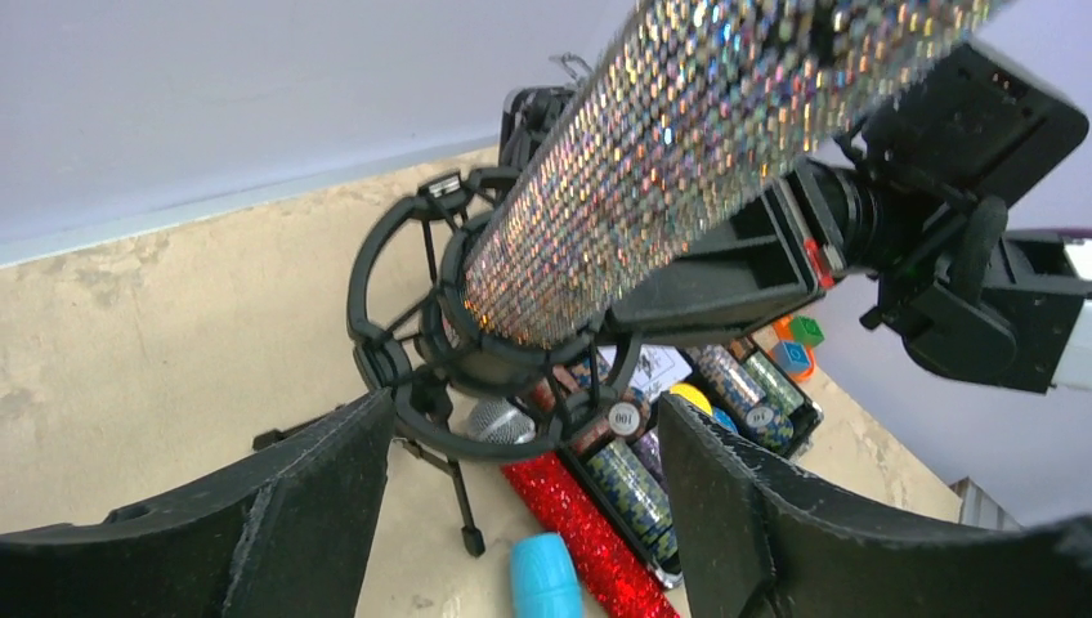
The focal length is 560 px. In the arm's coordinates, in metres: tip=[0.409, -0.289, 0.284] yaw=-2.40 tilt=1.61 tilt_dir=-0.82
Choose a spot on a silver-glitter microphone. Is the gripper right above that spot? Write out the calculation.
Silver-glitter microphone: pixel (733, 80)
Where the gripper would land: (501, 441)
Offset right in the image ≈ 0.001 m
Offset up in the image ≈ 0.002 m
Image right, in the arm's axes = (cos(yaw), sin(yaw)) = (cos(-2.40), sin(-2.40)) = (-0.737, -0.675)
Image up, in the arm's axes = (-sin(yaw), cos(yaw)) = (0.675, -0.737)
Move = offset right · image right + offset up · image up = 0.001 · (-0.737, -0.675) + 0.002 · (0.675, -0.737) = (0.001, -0.002) m
New position = tip + move = (0.409, -0.289) + (0.001, -0.002) = (0.410, -0.291) m
Length of the move = √(0.001² + (-0.002)²) = 0.002 m
Lined up (within 0.02 m)? 0.002 < 0.02, so yes
